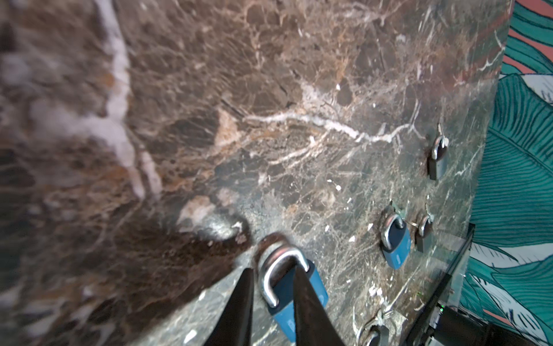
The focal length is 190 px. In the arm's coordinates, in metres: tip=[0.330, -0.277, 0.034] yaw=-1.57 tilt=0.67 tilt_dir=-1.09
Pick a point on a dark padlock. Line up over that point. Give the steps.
Dark padlock: pixel (438, 155)
Spot straight below the gripper: (251, 260)
Gap right in the picture: about 0.253 m
Gap up in the picture: about 0.038 m
Picture right, in the arm's axes = (cos(yaw), sin(yaw)) = (cos(-1.57), sin(-1.57)) = (0.001, -1.000)
Picture up, in the arm's axes = (-sin(yaw), cos(yaw)) = (1.000, 0.001)
Move = gap right * picture right + gap up * picture up = 0.253 * (0.001, -1.000) + 0.038 * (1.000, 0.001) = (0.038, -0.253) m
New position = tip + move = (0.330, -0.277) + (0.038, -0.253) = (0.368, -0.530) m
Length of the move = sqrt(0.038^2 + (-0.253)^2) = 0.256 m
Lined up before the move (within 0.02 m)? 0.256 >= 0.02, so no
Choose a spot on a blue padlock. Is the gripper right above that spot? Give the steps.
Blue padlock: pixel (279, 294)
Spot straight below the gripper: (251, 260)
Gap right in the picture: about 0.015 m
Gap up in the picture: about -0.024 m
Picture right, in the arm's axes = (cos(yaw), sin(yaw)) = (cos(-1.57), sin(-1.57)) = (0.001, -1.000)
Picture up, in the arm's axes = (-sin(yaw), cos(yaw)) = (1.000, 0.001)
Move = gap right * picture right + gap up * picture up = 0.015 * (0.001, -1.000) + (-0.024) * (1.000, 0.001) = (-0.024, -0.015) m
New position = tip + move = (0.330, -0.277) + (-0.024, -0.015) = (0.306, -0.292) m
Length of the move = sqrt((-0.024)^2 + (-0.015)^2) = 0.028 m
Lined up (within 0.02 m)? 0.028 >= 0.02, so no
